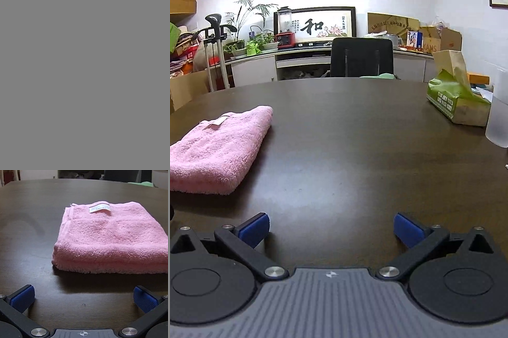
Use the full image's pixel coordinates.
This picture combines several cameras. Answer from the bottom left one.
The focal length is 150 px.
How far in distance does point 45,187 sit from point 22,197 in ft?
0.38

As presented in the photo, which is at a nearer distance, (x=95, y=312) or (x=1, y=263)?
(x=95, y=312)

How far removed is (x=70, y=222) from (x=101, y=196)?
0.758 feet

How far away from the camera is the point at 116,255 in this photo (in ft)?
0.55

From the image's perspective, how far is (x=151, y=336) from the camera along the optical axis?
56 mm

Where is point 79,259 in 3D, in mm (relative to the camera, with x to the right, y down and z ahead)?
(-4, 6, 167)

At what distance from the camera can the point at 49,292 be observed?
160mm

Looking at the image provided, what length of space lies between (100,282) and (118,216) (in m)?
0.14

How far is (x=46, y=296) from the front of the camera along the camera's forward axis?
0.15 meters

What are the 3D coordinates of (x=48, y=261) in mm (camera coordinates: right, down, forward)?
(-47, 9, 199)

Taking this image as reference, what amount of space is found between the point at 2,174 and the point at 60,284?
1.50 m

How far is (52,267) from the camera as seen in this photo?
190 millimetres

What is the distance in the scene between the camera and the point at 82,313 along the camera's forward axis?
142 mm

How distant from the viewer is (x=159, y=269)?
6.94 inches

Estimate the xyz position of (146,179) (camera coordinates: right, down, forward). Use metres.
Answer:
(0.585, -0.698, 1.241)

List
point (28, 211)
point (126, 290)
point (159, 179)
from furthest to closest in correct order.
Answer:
1. point (159, 179)
2. point (28, 211)
3. point (126, 290)

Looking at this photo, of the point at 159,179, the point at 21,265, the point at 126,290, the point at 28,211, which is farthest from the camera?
the point at 159,179

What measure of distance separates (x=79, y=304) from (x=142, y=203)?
0.35 metres

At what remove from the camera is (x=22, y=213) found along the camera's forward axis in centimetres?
31.0

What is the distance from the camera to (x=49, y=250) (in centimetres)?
21.5

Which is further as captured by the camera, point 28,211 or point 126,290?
point 28,211

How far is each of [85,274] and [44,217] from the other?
0.17m

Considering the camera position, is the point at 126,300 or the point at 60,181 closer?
the point at 126,300
